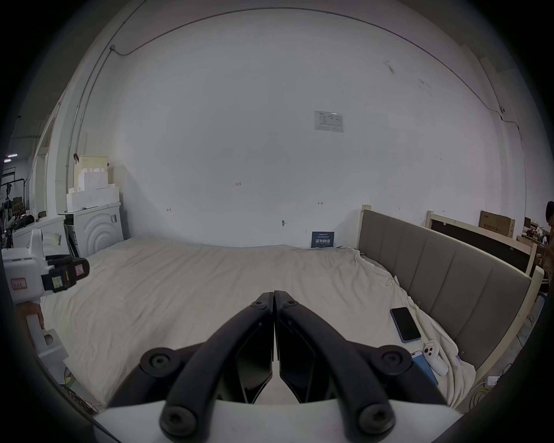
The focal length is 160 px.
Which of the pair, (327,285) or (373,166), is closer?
(327,285)

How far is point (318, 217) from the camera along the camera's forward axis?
1210 mm

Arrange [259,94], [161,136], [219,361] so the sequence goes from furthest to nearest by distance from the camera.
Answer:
1. [161,136]
2. [259,94]
3. [219,361]

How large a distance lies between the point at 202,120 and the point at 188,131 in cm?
15.0

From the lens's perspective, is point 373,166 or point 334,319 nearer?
point 334,319

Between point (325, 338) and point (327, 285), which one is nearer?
point (325, 338)

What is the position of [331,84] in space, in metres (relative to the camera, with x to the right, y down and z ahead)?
(0.437, -1.115, 0.976)

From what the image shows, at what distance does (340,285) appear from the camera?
0.674 meters

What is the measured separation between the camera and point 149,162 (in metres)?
1.137

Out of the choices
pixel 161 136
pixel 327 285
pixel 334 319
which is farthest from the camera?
pixel 161 136

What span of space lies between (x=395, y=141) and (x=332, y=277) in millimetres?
1250

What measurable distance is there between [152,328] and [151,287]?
26.9 cm

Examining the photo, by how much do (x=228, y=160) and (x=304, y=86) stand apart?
2.780 ft

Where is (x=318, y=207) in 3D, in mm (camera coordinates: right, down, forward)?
(305, -106, 1196)

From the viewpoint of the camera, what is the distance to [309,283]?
70.8 cm

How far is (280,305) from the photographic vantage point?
84 millimetres

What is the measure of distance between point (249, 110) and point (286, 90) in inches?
13.32

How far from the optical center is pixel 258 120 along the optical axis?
106.7cm

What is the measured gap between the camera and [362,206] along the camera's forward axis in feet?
3.679

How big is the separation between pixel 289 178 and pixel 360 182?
1.835 ft

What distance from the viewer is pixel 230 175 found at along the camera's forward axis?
115.7 centimetres

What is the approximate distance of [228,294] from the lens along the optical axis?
2.030 feet

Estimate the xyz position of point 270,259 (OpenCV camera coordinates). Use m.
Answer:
(-0.041, 0.226, 0.982)
